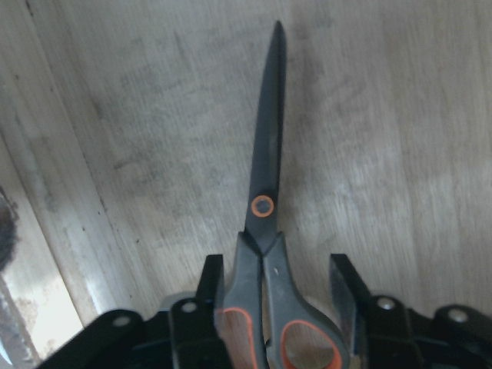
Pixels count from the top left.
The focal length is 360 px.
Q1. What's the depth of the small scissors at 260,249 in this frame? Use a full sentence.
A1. The distance from the camera to the small scissors at 260,249 is 16.3 cm.

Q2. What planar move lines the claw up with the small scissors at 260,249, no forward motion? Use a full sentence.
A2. To face the small scissors at 260,249 head-on, the hand should translate 0.8 cm to the left and 0.8 cm up.

